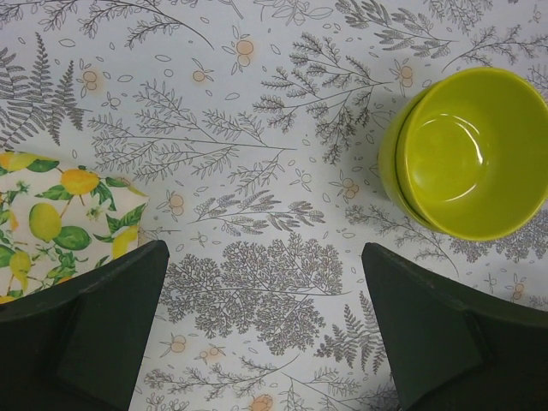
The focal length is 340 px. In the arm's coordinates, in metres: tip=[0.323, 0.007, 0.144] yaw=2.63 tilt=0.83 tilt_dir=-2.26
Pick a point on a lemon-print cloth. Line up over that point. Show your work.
Lemon-print cloth: at (51, 205)
Going straight down, the gripper lands at: (235, 220)
Error right in the image: about -0.123 m
Error up in the image: about 0.015 m
Image right, in the arm's axes = (cos(yaw), sin(yaw)) = (cos(2.63), sin(2.63)) = (-0.872, 0.490)
Image up, in the arm's axes = (-sin(yaw), cos(yaw)) = (-0.490, -0.872)
Move = error right * image right + error up * image up = -0.123 * (-0.872, 0.490) + 0.015 * (-0.490, -0.872) = (0.100, -0.073) m
New position = tip + move = (0.323, 0.007) + (0.100, -0.073) = (0.423, -0.066) m
Length of the move = sqrt(0.100^2 + (-0.073)^2) = 0.124 m
Lined up to begin with (within 0.02 m)? 0.124 >= 0.02, so no
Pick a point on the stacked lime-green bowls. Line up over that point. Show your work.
Stacked lime-green bowls: at (471, 154)
Going straight down, the gripper lands at: (235, 220)
Error right in the image: about 0.182 m
Error up in the image: about 0.055 m
Image right, in the arm's axes = (cos(yaw), sin(yaw)) = (cos(2.63), sin(2.63)) = (-0.872, 0.490)
Image up, in the arm's axes = (-sin(yaw), cos(yaw)) = (-0.490, -0.872)
Move = error right * image right + error up * image up = 0.182 * (-0.872, 0.490) + 0.055 * (-0.490, -0.872) = (-0.186, 0.041) m
New position = tip + move = (0.323, 0.007) + (-0.186, 0.041) = (0.137, 0.048) m
Length of the move = sqrt((-0.186)^2 + 0.041^2) = 0.190 m
Lined up to begin with (within 0.02 m)? 0.190 >= 0.02, so no
